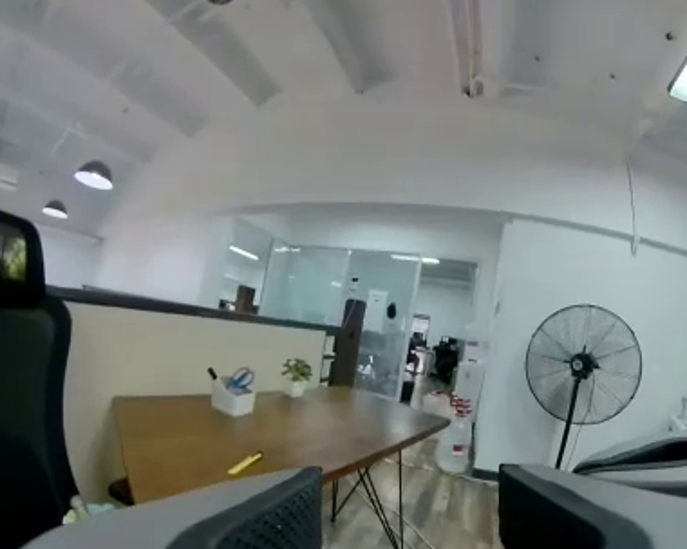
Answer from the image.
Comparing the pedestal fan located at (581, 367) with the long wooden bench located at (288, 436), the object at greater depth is the pedestal fan.
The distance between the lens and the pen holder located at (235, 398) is 0.7 metres.
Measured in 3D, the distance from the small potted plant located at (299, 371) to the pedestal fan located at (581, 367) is 1.6 metres.
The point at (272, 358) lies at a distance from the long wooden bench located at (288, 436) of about 0.7 metres.
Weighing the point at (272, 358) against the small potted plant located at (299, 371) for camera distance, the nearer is the small potted plant located at (299, 371).
